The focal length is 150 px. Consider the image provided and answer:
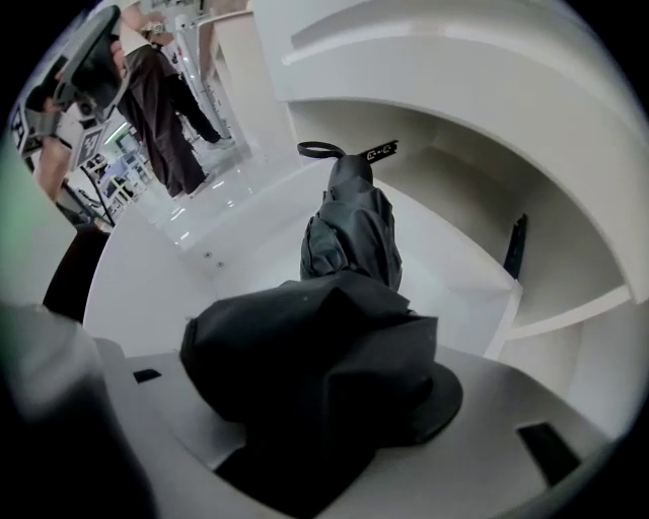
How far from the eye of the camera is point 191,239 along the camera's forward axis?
0.532 meters

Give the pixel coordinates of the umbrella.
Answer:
(350, 223)

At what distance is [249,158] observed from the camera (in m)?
0.818

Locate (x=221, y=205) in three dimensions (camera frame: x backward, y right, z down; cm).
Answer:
(-59.9, -47.9, -24.4)

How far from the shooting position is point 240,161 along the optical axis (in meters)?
0.826

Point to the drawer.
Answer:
(229, 248)

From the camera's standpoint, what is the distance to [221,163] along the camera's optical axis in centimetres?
89.8

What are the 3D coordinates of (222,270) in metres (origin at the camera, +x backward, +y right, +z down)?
(-0.248, -0.190, 0.021)

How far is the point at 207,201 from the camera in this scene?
2.118ft

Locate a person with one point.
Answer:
(163,97)

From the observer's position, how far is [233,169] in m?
0.774

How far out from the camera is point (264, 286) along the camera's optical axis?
0.751ft

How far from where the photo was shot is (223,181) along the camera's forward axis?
716mm
